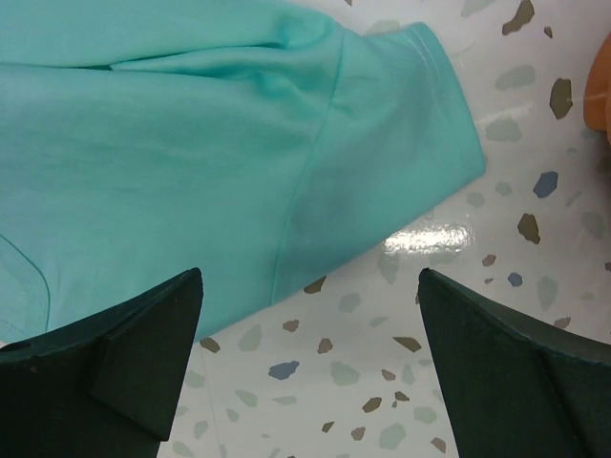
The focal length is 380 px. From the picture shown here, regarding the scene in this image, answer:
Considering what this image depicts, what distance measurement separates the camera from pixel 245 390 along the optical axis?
0.23 metres

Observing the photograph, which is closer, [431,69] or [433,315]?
[433,315]

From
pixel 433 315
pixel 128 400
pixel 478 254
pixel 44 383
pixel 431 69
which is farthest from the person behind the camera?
pixel 478 254

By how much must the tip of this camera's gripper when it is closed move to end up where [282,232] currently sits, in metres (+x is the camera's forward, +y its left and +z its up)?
(0.063, 0.016, 0.019)

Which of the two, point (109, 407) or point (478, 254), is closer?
point (109, 407)

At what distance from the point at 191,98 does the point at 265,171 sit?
0.177ft

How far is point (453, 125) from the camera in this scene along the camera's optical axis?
0.655 feet

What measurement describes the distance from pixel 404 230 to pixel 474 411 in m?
0.12

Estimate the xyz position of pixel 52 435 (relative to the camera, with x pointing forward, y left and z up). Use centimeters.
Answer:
(6.7, 4.7, -3.6)

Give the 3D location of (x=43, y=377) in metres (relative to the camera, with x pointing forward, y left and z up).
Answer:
(0.062, 0.045, -0.024)

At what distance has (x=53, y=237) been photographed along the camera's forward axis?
212 mm

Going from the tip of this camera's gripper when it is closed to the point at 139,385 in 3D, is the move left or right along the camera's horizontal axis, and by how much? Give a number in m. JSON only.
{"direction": "left", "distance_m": 0.043}

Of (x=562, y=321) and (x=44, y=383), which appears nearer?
(x=44, y=383)

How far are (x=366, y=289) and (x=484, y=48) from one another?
143mm

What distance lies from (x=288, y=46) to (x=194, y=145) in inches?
2.82

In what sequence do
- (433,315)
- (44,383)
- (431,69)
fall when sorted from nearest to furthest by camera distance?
(44,383) → (433,315) → (431,69)

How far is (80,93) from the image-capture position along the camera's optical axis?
195mm

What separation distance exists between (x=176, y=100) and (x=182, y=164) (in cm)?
3.3

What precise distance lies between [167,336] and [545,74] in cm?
21.7

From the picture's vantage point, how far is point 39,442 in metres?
0.07

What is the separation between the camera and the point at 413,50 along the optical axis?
19.2 centimetres

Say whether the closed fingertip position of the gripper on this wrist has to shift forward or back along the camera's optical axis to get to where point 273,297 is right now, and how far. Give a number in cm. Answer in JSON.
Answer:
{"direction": "forward", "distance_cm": 7.1}

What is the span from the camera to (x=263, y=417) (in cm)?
23.8

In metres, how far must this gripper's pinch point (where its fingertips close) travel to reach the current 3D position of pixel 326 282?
0.07

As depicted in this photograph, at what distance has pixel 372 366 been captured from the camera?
0.23 metres

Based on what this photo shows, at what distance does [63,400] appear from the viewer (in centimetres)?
6.7

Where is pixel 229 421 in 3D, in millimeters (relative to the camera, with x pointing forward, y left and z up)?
(239, 54, -119)
